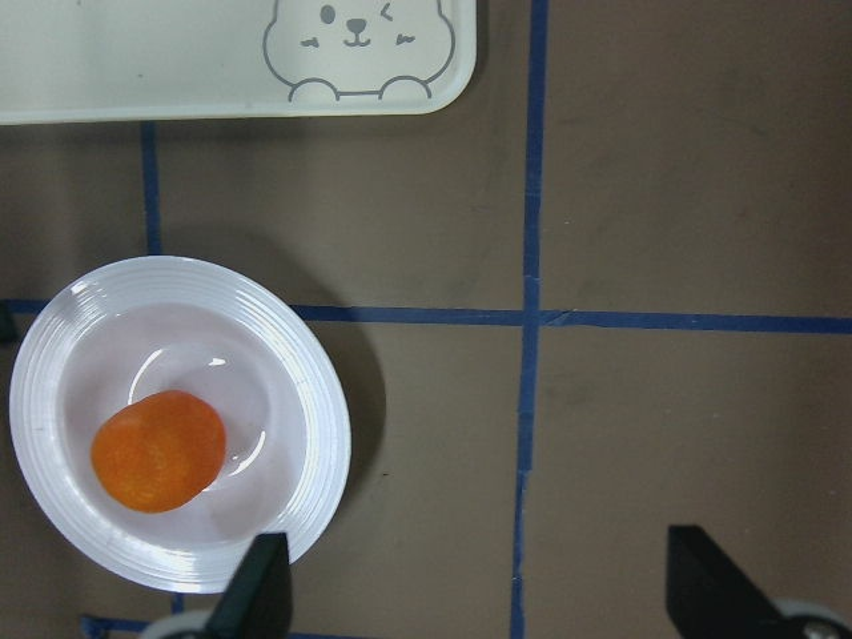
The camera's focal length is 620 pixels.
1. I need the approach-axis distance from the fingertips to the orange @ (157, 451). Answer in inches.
7.6 inches forward.
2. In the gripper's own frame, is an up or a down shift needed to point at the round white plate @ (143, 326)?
Move the gripper up.
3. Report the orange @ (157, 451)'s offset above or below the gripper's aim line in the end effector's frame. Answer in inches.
It's 1.4 inches down in the gripper's frame.
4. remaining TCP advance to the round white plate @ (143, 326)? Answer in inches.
9.4 inches in the pointing direction.
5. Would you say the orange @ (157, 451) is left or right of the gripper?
Hmm, left.
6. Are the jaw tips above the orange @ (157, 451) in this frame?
No.
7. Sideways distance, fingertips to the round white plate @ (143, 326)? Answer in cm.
Approximately 19.6 centimeters to the left.
